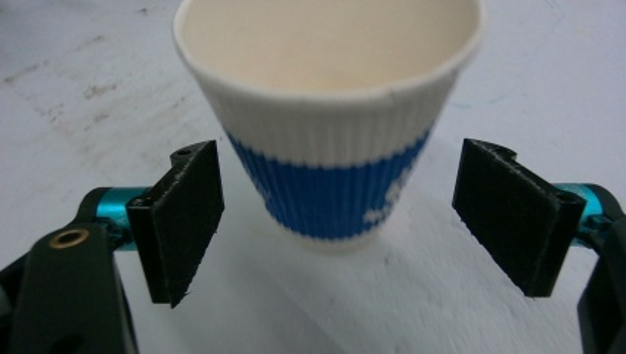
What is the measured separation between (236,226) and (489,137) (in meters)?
0.141

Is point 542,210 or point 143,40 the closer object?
point 542,210

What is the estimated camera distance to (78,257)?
58mm

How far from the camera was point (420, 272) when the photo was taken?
5.13 inches

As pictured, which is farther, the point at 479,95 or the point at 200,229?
the point at 479,95

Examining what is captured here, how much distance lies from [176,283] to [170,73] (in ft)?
0.625

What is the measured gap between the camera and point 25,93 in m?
0.218

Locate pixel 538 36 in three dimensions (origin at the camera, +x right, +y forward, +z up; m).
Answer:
(0.166, 0.234, 0.104)

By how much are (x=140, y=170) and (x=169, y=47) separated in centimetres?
12.4

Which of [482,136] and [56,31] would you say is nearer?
[482,136]

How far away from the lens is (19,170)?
17.4 centimetres

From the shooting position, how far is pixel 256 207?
0.153m

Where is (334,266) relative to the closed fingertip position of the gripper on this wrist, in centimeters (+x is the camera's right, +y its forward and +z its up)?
(0.0, 2.1, -3.1)

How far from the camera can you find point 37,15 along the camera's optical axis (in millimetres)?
291

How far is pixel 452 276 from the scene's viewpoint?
0.129m

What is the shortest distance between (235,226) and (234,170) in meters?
0.034

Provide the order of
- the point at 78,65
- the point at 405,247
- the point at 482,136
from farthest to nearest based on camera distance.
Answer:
1. the point at 78,65
2. the point at 482,136
3. the point at 405,247

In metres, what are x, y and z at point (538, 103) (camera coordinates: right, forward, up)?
(0.134, 0.189, 0.043)

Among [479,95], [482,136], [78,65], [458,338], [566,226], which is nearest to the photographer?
[566,226]

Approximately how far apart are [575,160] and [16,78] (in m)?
0.358

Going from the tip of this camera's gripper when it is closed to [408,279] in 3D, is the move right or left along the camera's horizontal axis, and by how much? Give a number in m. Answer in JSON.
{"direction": "right", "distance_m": 0.030}

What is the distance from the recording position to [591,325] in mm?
62

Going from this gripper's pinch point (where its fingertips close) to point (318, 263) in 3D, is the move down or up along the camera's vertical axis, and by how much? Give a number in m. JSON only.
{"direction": "down", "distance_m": 0.030}

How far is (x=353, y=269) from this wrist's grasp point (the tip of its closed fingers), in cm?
3.8

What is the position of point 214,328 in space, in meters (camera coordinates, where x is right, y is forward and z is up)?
(-0.037, 0.121, -0.057)

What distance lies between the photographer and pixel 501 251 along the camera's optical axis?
8.8cm

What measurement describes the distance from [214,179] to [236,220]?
2.07 inches
